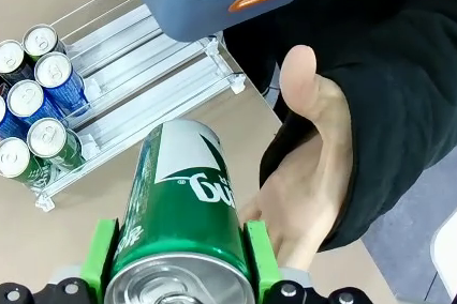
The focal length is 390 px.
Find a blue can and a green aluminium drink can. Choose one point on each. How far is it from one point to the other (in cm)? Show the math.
Blue can: pixel (57, 76), depth ~ 49.1 cm
Green aluminium drink can: pixel (52, 141), depth ~ 46.8 cm
Gap across the image ~ 8.6 cm
Depth gap = 49.1 - 46.8 = 2.3 cm
Total distance = sqrt(gap across the image**2 + depth gap**2) = sqrt(8.6**2 + 2.3**2) = 8.9 cm
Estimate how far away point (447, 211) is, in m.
1.460
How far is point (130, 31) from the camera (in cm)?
65.5
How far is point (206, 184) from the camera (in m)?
0.142
